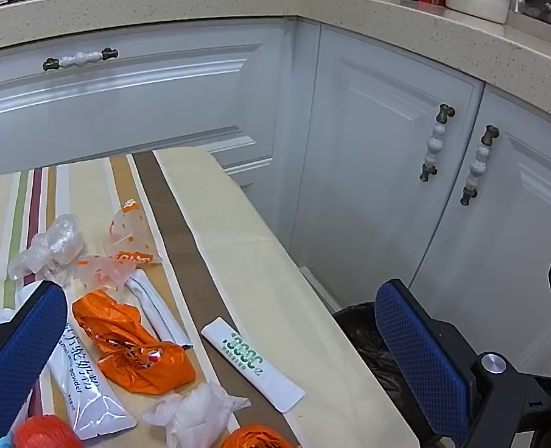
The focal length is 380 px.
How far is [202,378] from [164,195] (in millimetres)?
233

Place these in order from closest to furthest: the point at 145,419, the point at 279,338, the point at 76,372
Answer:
the point at 145,419
the point at 76,372
the point at 279,338

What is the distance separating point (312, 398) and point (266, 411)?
0.03 metres

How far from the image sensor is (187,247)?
0.35m

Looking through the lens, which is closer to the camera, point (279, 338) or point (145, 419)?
point (145, 419)

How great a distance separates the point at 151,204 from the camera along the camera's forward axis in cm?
39.9

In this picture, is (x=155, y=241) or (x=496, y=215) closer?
(x=155, y=241)

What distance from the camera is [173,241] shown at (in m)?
0.36

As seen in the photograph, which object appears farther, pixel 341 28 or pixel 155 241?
pixel 341 28

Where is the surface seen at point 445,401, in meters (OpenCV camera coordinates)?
(0.041, 0.042, 0.074)

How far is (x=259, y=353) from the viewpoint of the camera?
10.40 inches

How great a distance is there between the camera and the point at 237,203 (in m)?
0.42

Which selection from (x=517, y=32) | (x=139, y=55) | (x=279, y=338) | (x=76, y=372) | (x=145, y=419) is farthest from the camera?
(x=517, y=32)

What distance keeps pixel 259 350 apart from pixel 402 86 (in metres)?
0.44

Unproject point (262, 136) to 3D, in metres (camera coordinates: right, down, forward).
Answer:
(-0.026, -0.185, 0.786)

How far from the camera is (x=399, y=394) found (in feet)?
1.81

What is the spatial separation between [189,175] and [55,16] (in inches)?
12.12

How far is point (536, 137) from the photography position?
375mm

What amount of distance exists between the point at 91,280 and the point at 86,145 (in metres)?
0.39

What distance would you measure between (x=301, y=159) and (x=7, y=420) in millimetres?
781

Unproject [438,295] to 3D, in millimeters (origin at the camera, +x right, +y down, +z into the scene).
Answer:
(277, 125, 591)

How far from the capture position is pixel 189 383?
0.802ft

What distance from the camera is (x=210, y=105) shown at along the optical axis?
668mm
